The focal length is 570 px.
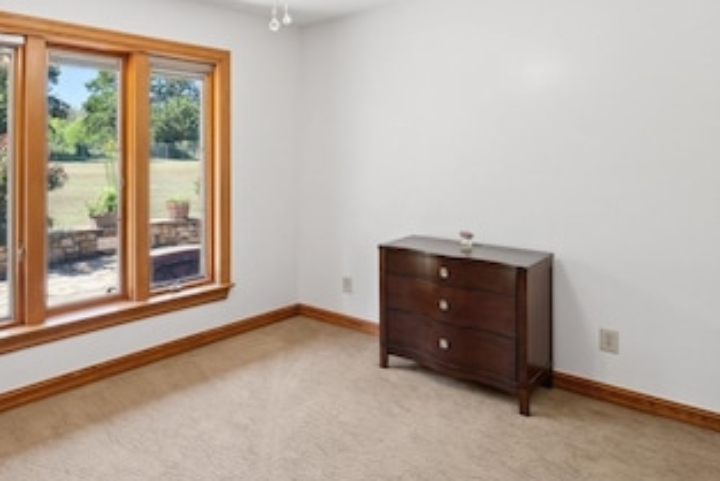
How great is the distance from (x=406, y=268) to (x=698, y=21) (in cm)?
194

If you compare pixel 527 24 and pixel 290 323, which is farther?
pixel 290 323

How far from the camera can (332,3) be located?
390 cm

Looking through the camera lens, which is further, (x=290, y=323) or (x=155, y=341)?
(x=290, y=323)

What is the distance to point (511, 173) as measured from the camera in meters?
3.84

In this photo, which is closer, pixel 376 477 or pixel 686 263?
pixel 376 477

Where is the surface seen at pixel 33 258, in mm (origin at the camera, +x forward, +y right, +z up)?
(2894, -1809, -118)

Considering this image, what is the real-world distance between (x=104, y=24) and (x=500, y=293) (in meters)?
2.71

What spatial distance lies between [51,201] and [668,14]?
3467mm

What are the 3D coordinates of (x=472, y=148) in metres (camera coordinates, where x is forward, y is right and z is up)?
(3.95, 0.67, 0.62)

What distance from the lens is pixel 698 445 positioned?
10.8 ft

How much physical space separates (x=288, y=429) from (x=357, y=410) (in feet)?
1.41

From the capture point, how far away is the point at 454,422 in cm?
326

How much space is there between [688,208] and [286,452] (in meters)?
2.34

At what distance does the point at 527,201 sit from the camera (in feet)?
12.5

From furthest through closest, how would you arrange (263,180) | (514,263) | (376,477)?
1. (263,180)
2. (514,263)
3. (376,477)

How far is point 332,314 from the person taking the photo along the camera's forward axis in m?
4.72

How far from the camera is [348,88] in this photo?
14.4 feet

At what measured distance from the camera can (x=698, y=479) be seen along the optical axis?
2972mm

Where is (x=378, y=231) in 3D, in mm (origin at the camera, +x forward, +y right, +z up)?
(4412, 78, 93)

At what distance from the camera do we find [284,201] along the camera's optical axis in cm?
463

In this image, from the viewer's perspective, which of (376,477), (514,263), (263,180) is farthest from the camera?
(263,180)

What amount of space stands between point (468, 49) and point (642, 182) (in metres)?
1.24
